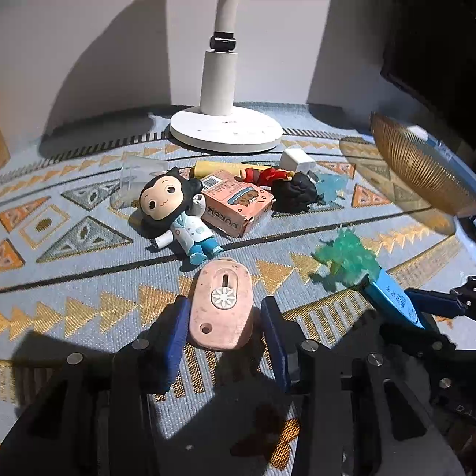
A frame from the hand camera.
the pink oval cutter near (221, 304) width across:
3.4 cm
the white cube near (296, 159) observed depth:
20.5 cm
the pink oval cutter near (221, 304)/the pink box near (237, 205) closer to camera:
the pink oval cutter
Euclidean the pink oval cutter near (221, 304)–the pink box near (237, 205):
7.3 cm
